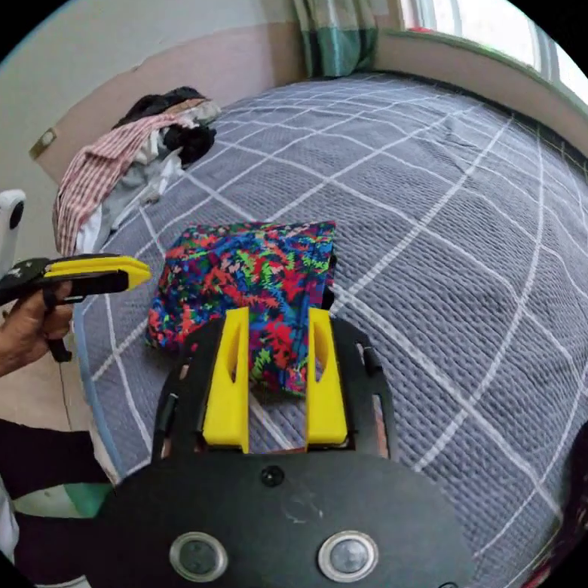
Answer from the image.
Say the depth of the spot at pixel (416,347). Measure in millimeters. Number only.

175

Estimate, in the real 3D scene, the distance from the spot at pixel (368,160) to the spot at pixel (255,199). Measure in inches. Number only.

8.6

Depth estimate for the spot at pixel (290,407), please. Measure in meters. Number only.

0.172

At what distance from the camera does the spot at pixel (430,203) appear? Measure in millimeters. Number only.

256

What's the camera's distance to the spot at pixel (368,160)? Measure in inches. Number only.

13.2

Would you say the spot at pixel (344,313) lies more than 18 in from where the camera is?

Nope

